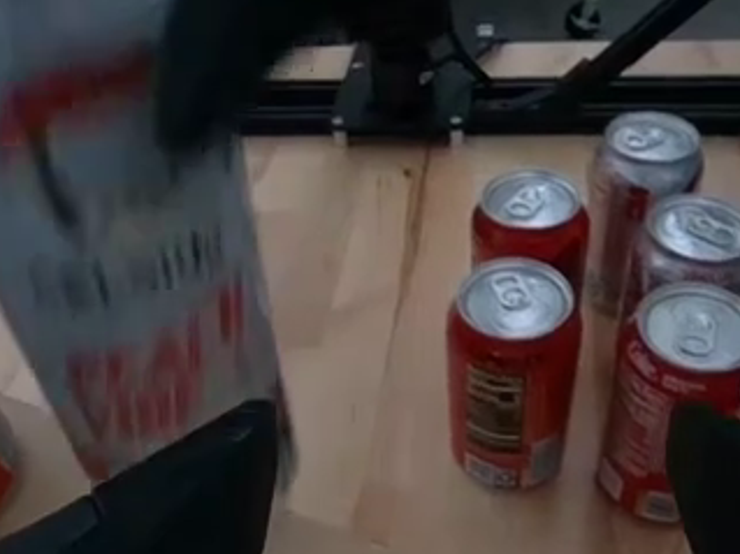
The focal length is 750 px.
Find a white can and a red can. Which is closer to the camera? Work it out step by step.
White can: at (12, 35), depth ≈ 11.2 cm
Red can: at (511, 318), depth ≈ 34.5 cm
Depths: 11.2 < 34.5
Closer to the camera: white can
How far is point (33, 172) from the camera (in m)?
0.126
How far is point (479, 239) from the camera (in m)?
0.404
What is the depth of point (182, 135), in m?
0.117
